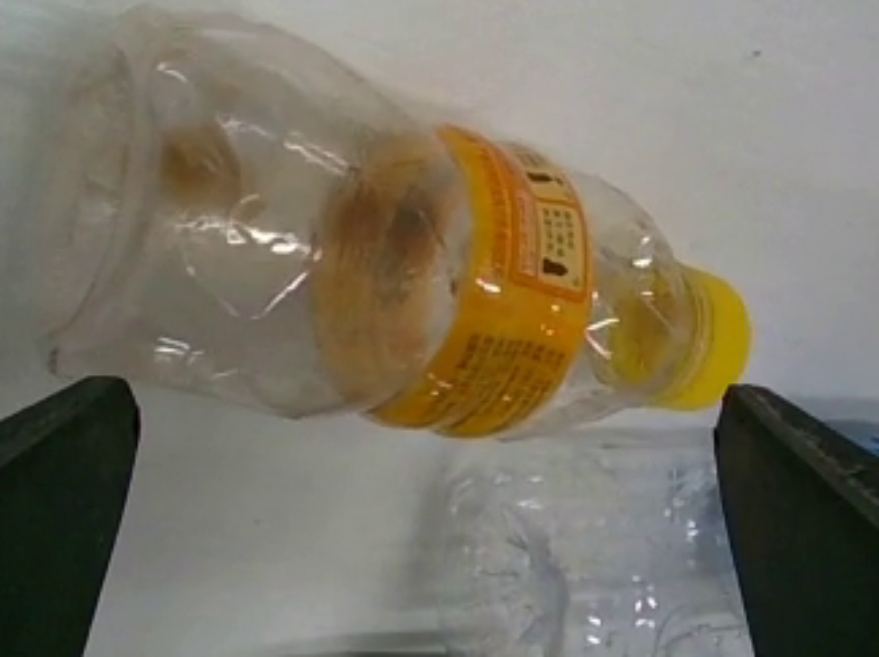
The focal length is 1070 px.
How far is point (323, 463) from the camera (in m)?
0.242
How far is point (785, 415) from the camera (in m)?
0.128
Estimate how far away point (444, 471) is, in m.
0.258
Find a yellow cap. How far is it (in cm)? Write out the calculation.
Location: (728, 344)
Edge pixels: (694, 409), (722, 282)
Apparent size = √((722 - 694)² + (409 - 282)²) = 130 px
True size ≈ 2.8 cm
Distance from the camera = focal length × true size / apparent size = 1070 × 2.8 / 130 = 23.0 cm
